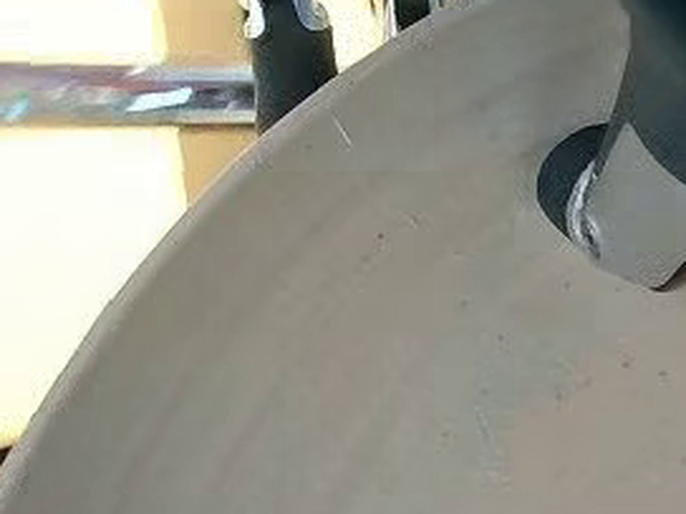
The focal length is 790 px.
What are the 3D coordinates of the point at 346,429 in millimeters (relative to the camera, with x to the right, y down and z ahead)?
(1, 22, 106)

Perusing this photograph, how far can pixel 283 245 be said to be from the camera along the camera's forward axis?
102 millimetres

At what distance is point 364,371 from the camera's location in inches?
4.17

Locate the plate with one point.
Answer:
(636, 510)

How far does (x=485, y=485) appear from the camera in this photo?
10.6 cm

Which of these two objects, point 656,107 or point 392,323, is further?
point 392,323

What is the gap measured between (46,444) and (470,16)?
0.070m

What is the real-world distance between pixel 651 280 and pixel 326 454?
0.156 ft

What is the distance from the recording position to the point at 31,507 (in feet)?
0.326

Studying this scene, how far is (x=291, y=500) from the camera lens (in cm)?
10.6

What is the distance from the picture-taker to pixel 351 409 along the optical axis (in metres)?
0.106

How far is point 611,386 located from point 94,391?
0.211 ft

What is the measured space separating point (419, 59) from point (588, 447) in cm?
5.5

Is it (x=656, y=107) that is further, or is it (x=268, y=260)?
(x=268, y=260)

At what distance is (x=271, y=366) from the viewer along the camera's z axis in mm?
104

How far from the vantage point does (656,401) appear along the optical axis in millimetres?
102

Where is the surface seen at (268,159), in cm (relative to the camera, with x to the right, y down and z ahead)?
(-0.9, -1.2, 9.9)
